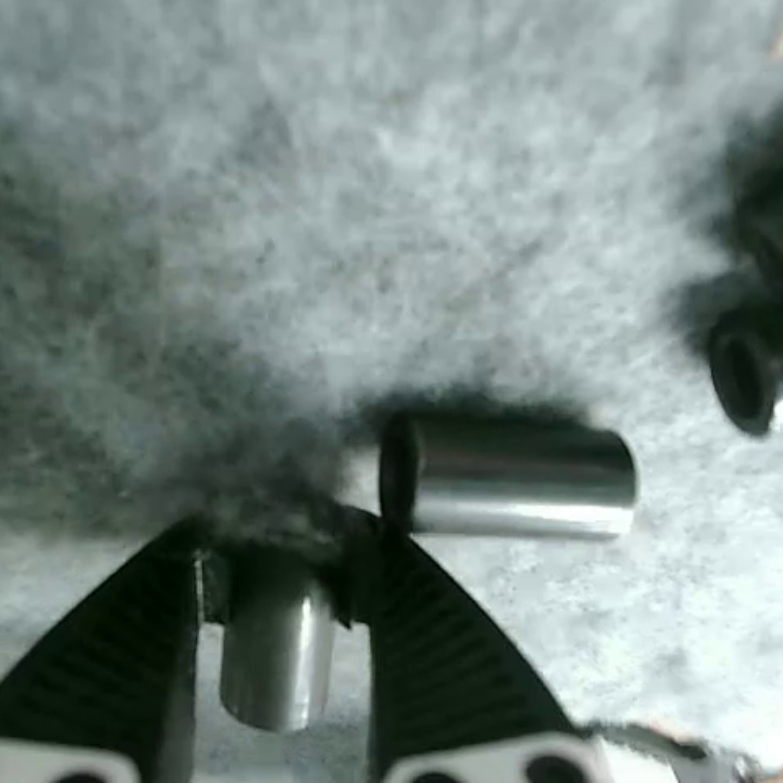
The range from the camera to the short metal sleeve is 11.0 centimeters.
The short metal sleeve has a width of 1.7 centimeters.
